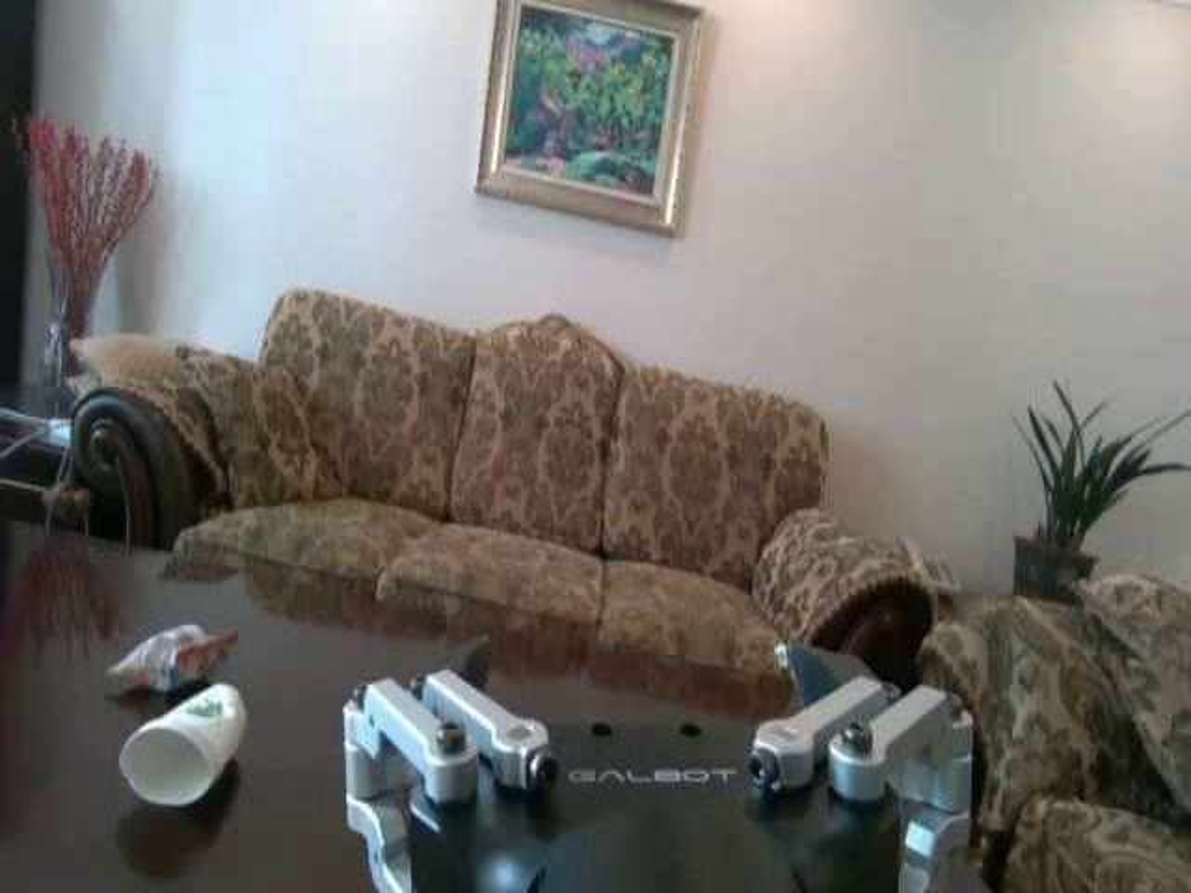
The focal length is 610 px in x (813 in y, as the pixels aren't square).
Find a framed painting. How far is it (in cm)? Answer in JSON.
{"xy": [588, 110], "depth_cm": 239.0}
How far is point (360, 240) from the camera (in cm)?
244.9
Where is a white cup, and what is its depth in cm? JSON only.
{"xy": [179, 752], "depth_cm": 58.0}
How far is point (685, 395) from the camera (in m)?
2.163
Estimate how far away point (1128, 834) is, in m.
1.034
